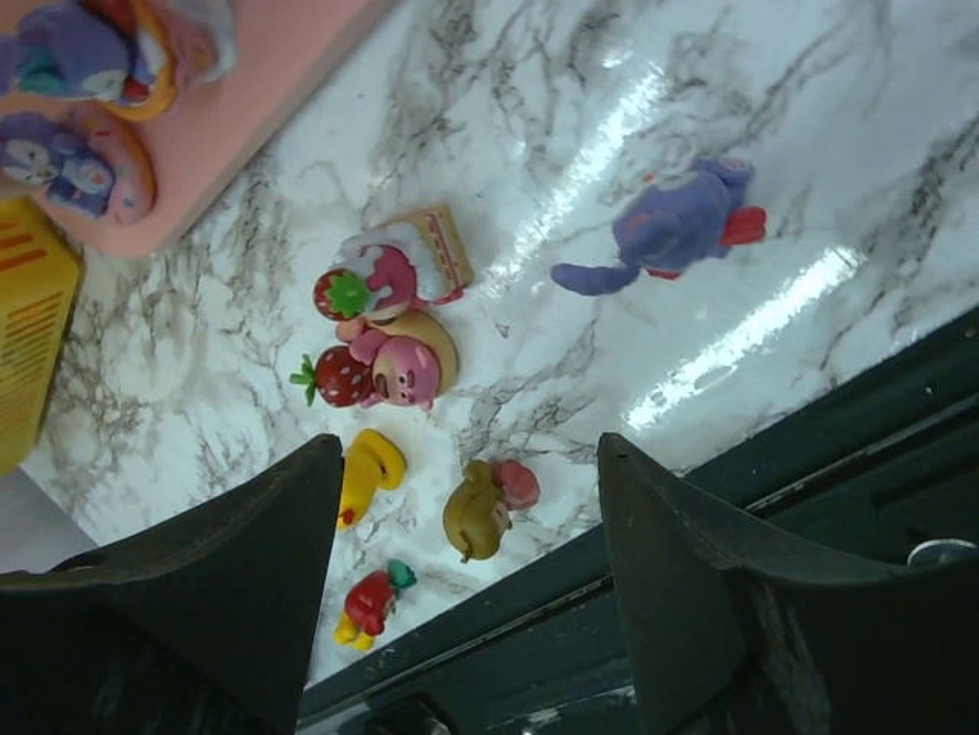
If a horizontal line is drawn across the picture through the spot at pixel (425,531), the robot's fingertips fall above it.
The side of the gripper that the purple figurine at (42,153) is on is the left.
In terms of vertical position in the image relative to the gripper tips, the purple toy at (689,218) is further up.
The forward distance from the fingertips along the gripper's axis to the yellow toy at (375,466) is 104 mm.
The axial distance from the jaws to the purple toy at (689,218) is 62 mm.
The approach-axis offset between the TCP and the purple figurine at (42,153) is 184 mm.
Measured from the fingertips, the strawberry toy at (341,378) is 154 mm away.
